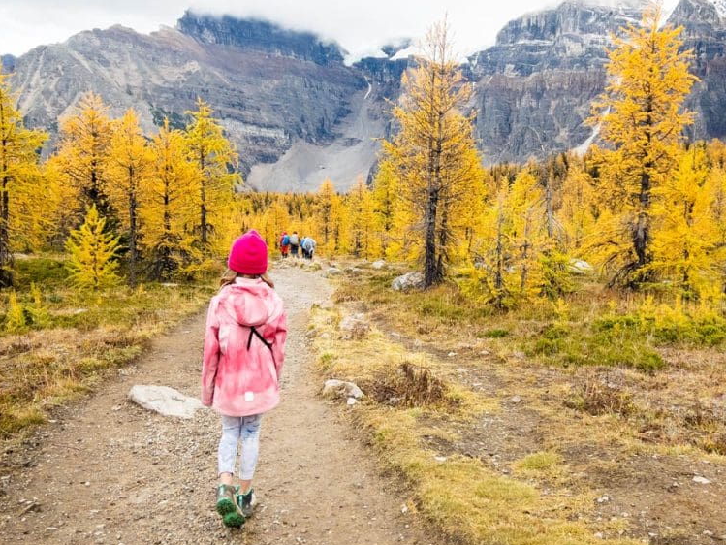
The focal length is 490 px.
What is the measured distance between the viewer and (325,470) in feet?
22.7

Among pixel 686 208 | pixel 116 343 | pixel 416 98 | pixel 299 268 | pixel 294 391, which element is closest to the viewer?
pixel 294 391

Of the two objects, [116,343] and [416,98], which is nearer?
[116,343]

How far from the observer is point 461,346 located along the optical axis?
13.3m

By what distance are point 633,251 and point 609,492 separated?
52.3 feet

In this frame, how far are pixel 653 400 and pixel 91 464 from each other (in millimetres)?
9273

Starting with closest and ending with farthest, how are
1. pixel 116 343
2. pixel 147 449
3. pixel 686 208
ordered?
pixel 147 449, pixel 116 343, pixel 686 208

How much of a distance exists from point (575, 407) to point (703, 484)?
2.82m

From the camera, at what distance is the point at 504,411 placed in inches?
343

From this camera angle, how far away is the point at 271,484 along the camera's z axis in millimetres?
6525

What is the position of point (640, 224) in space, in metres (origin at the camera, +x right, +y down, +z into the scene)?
(10.93, -1.90, 18.66)

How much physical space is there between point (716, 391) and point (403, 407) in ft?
19.3

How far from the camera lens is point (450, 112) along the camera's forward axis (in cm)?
2145

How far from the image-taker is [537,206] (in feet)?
54.2

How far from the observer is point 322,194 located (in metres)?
60.7

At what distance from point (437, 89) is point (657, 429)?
56.7 feet

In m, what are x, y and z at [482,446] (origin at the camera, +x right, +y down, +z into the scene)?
(1.79, 2.57, 7.33)

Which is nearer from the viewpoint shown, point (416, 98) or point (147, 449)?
point (147, 449)

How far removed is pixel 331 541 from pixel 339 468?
166cm

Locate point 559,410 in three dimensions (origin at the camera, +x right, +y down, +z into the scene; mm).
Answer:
(3475, 2418, 8580)

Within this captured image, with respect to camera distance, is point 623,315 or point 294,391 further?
point 623,315

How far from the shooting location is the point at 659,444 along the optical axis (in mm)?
6941

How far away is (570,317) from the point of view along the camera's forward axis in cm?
1503
